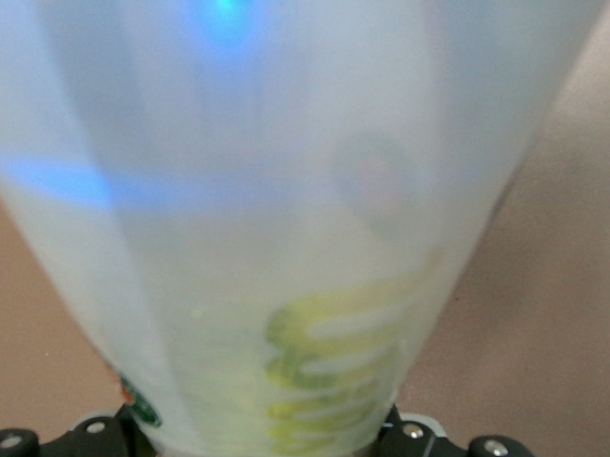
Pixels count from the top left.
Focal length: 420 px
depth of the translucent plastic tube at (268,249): 12.8 cm.
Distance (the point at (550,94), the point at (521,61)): 7.5 cm.
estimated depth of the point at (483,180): 25.5 cm.
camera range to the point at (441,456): 10.2 cm.
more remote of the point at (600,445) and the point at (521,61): The point at (521,61).
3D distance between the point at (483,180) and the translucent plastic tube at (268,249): 17.6 cm.
